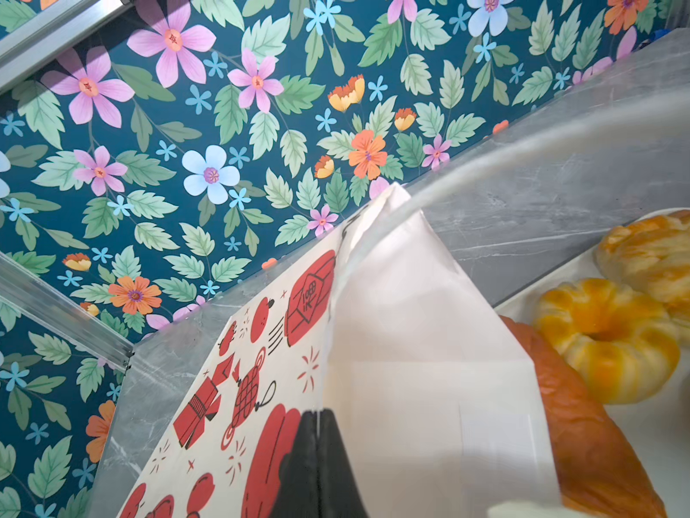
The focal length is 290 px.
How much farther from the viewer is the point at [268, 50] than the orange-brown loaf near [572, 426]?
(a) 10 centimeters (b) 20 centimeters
b
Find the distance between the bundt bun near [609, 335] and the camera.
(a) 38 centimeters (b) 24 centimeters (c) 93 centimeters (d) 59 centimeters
b
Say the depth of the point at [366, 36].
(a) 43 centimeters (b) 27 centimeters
a
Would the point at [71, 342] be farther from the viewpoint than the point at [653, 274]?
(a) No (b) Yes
b
